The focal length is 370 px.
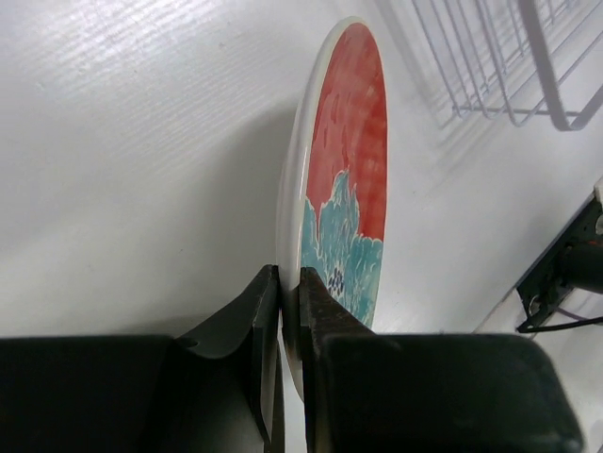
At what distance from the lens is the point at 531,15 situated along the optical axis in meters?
0.24

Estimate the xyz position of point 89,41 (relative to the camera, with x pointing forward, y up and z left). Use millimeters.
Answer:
(209, 109, 123)

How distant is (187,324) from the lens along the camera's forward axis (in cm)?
26.4

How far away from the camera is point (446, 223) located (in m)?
0.38

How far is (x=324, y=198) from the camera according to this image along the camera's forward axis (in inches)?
7.07

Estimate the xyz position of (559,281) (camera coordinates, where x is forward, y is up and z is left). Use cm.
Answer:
(48.9, -6.7, -34.2)

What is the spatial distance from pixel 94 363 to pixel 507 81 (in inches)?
18.34

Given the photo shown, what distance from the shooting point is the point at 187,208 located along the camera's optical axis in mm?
251

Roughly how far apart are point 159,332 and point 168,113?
15.2 centimetres

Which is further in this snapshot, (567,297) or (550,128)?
(567,297)

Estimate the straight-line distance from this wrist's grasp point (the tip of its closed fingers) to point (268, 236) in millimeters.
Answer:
137

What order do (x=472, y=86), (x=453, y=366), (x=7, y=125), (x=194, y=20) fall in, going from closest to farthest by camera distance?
(x=453, y=366)
(x=7, y=125)
(x=194, y=20)
(x=472, y=86)

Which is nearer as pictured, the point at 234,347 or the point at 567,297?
the point at 234,347

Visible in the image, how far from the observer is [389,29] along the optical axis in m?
0.31

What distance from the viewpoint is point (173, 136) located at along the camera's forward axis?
0.785ft

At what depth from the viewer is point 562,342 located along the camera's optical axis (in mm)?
531

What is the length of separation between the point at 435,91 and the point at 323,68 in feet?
0.78

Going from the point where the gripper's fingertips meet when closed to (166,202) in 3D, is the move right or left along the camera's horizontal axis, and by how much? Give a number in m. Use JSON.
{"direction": "left", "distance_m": 0.085}

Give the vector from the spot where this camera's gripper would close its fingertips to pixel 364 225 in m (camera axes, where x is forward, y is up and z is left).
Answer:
(0.101, 0.021, -0.046)

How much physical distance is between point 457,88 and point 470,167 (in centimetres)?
8.2

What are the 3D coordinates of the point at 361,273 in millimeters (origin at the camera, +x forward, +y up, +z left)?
(253, -28, -39)

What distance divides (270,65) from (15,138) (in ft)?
0.54

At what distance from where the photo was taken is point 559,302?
0.51 metres

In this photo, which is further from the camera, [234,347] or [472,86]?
[472,86]

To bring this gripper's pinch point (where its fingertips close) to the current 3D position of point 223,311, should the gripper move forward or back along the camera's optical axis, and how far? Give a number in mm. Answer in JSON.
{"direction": "back", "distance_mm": 54}

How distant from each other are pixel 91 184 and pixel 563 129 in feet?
1.08

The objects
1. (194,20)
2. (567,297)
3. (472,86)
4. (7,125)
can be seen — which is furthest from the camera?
(567,297)
